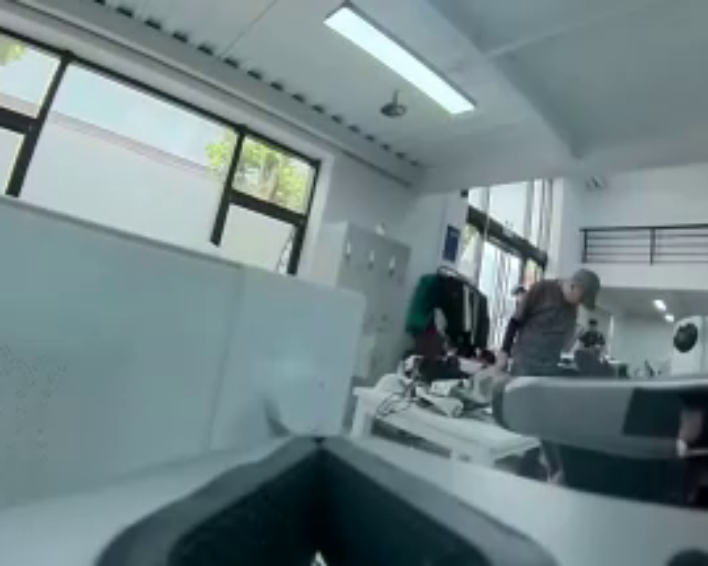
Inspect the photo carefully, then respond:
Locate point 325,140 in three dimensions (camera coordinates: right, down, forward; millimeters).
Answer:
(-277, -1428, 3815)

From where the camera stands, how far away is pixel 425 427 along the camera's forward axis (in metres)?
1.22

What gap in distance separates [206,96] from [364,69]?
4.440 ft

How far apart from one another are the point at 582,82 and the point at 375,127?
1.99 metres

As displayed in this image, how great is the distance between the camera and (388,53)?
2031 millimetres

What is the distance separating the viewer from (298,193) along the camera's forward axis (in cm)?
393.1

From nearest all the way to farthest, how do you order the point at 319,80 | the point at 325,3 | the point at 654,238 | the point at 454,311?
1. the point at 325,3
2. the point at 319,80
3. the point at 454,311
4. the point at 654,238

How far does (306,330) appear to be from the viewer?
0.24m

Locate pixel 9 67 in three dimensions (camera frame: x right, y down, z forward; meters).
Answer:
(-2.583, -1.600, 2.091)

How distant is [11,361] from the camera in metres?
0.13

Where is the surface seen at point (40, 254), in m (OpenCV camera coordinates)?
(-0.128, -0.010, 0.135)

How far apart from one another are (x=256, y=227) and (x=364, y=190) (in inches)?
49.60

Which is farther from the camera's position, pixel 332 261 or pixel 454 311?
pixel 454 311

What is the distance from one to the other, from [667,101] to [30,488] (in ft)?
11.57

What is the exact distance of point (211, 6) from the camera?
225.9 centimetres

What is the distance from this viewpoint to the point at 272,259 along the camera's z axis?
3.85 metres

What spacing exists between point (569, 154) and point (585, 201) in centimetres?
449.1

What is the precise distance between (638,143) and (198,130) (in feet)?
12.24

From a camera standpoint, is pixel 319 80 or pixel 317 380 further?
pixel 319 80

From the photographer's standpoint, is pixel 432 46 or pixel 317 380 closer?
pixel 317 380

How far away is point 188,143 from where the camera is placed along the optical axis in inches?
124.21

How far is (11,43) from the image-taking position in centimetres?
206.6

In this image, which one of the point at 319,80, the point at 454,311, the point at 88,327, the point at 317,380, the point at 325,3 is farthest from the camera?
the point at 454,311
